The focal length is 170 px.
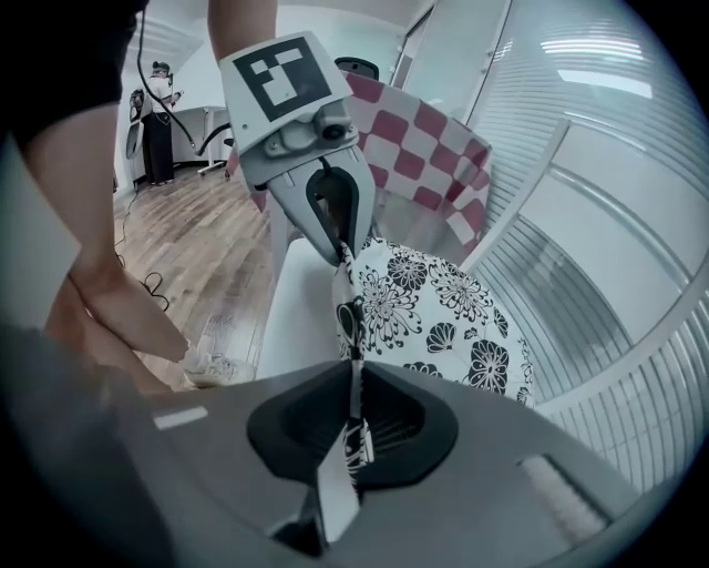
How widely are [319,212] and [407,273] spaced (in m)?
0.195

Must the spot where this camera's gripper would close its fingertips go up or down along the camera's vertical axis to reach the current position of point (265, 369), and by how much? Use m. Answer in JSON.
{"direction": "down", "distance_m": 0.037}

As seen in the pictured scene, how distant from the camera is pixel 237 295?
0.643 meters

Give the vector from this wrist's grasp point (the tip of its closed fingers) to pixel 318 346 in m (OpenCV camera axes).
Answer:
(-0.033, 0.019, 0.061)

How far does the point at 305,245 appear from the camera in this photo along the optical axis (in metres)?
0.285

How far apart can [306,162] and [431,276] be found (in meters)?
0.270

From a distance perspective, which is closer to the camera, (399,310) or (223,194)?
(399,310)

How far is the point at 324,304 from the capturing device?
20.6cm

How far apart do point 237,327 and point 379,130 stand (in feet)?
2.590

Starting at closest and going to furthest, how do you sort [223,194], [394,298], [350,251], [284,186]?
[284,186] → [350,251] → [394,298] → [223,194]

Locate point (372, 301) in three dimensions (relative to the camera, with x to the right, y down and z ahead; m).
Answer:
(0.024, 0.032, 0.235)

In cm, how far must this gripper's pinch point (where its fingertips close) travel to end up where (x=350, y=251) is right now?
9.8

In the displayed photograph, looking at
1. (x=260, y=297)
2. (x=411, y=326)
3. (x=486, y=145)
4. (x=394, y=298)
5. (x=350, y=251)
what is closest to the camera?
(x=350, y=251)

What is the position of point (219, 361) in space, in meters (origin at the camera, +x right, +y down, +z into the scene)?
(-0.464, 0.282, 0.440)

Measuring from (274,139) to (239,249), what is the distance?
966mm

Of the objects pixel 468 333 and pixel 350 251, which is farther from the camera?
pixel 468 333

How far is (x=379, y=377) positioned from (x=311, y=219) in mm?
132

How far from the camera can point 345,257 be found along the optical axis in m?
0.157

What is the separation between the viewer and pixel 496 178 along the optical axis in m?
0.371

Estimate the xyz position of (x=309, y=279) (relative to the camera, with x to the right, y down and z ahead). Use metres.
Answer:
(-0.066, 0.001, 0.232)

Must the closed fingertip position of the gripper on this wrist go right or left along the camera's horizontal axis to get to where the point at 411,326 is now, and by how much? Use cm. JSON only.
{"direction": "right", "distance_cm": 8.3}

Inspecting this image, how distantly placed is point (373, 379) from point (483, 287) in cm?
34.5

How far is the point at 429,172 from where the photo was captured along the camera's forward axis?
1.349 feet

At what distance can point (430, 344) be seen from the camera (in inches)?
7.95

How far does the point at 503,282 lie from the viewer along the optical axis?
362 millimetres

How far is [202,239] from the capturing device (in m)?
0.807

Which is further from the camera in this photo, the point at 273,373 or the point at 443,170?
the point at 443,170
